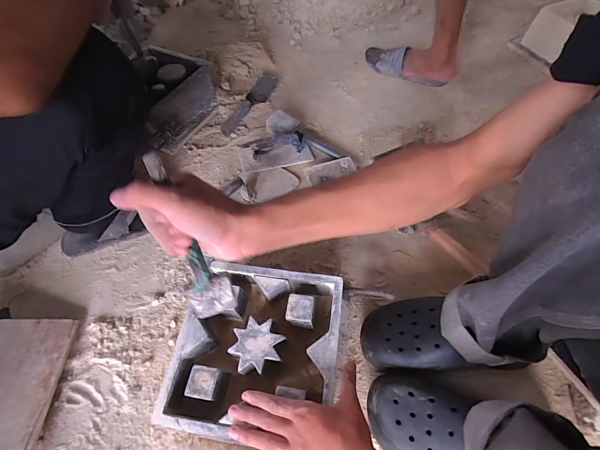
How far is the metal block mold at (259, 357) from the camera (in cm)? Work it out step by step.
Edges: (173, 351), (341, 350)
True size across the view: about 25.3 cm
Size in the image = sqrt((341 - 173)^2 + (351 - 350)^2) = 168 px
Focal length: about 300 px
Depth = focal length * true size / size in the image = 300 * 25.3 / 168 = 45.2 cm
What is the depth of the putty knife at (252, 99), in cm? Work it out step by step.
Edges: (274, 74), (226, 136)
True size across the view: about 22.3 cm
Size in the image = sqrt((274 - 226)^2 + (136 - 74)^2) = 78 px
Depth = focal length * true size / size in the image = 300 * 22.3 / 78 = 85.8 cm
